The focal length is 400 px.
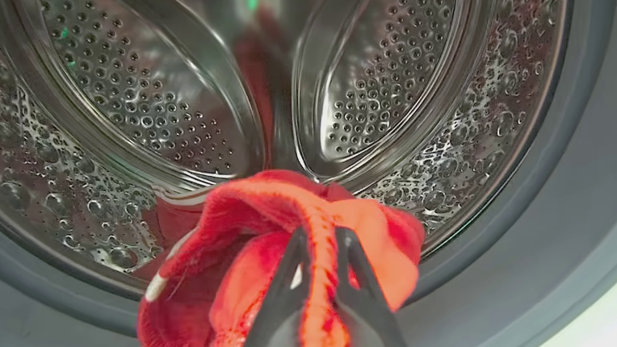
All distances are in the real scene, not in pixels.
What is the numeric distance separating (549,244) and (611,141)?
45mm

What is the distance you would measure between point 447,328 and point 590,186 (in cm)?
8.5

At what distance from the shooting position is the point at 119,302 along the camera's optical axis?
21.7 cm

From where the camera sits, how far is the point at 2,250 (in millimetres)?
195

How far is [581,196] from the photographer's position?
142mm

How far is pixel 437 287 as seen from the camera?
0.624 ft

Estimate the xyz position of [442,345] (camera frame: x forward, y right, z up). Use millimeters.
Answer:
(169, 61, -78)

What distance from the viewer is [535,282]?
0.499 feet

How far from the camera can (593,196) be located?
0.14 meters

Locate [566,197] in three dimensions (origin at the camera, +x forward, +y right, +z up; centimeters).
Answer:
(14.8, 10.2, -0.9)

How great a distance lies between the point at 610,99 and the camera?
0.13 m

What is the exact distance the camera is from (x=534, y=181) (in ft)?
0.54

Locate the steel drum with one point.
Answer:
(139,66)

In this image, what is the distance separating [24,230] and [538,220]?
0.26 metres

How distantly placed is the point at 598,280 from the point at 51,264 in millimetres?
263
